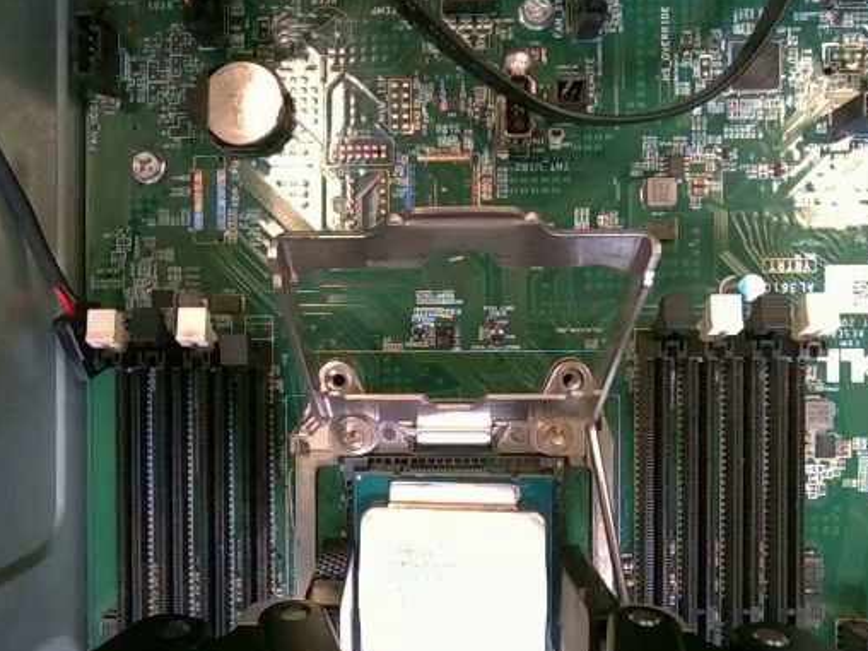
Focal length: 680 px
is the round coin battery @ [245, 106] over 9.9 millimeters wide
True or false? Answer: True.
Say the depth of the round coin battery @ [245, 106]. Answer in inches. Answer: 6.3
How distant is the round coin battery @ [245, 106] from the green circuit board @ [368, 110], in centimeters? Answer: 2.9
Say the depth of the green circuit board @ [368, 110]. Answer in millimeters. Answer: 164
